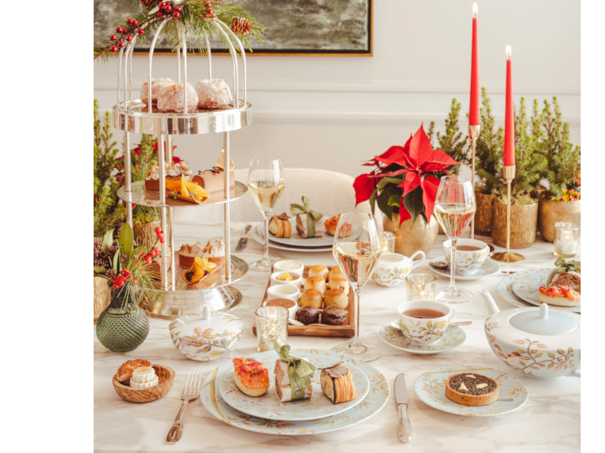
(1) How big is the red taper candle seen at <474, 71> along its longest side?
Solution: Estimated 0.8 ft.
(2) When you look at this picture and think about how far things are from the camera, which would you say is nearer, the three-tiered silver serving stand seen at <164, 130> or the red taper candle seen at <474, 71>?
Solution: The three-tiered silver serving stand sits closer.
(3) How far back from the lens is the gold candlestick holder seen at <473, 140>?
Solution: Estimated at 6.8 ft.
